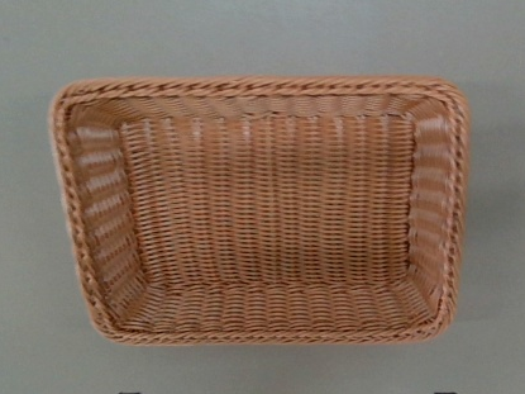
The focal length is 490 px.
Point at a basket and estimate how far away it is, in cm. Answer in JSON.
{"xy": [244, 209], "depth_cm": 47.6}
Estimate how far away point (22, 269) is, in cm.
49.5
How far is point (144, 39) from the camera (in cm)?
42.9
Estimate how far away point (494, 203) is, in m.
0.478
